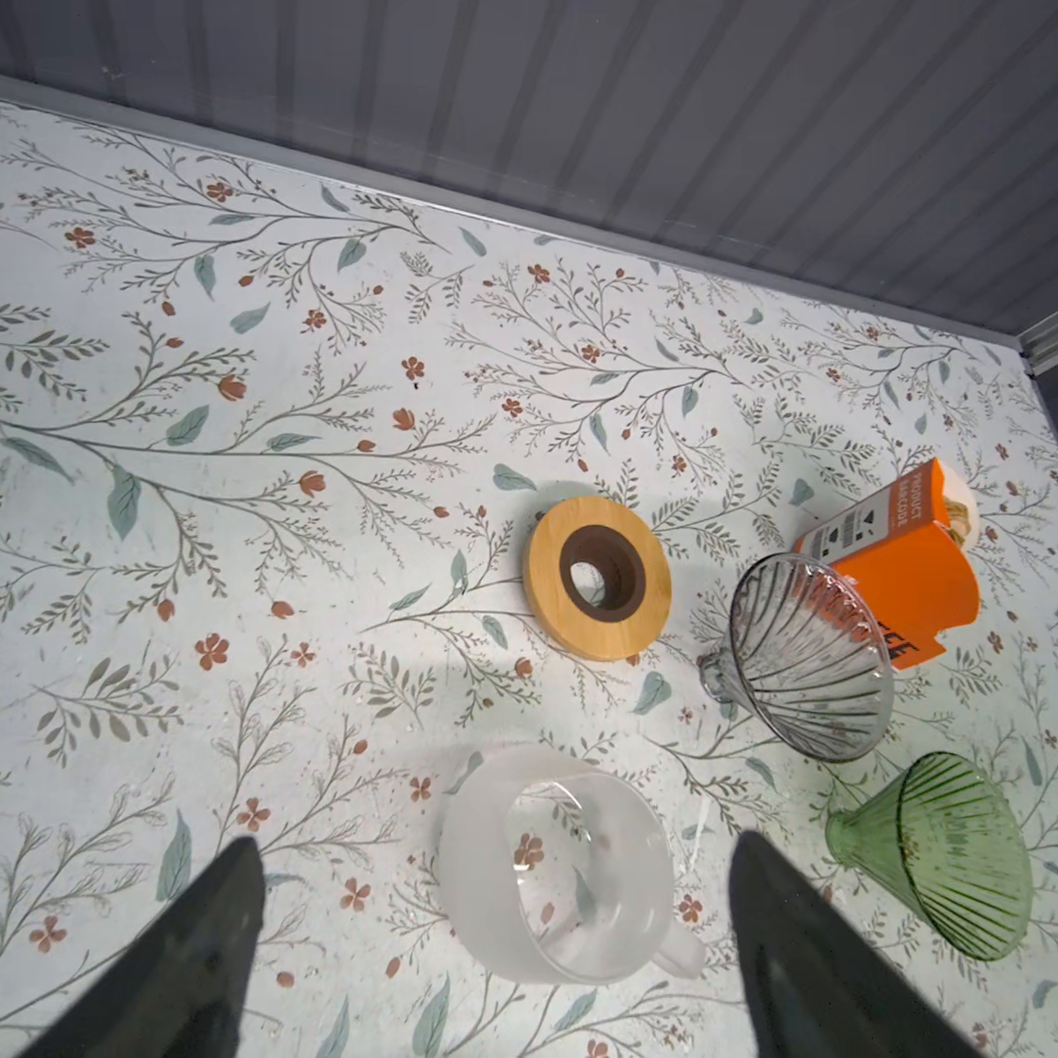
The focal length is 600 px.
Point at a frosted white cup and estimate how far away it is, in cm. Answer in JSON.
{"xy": [584, 935], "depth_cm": 31.9}
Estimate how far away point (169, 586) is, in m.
0.315
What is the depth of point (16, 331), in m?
0.334
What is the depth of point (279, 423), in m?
0.367
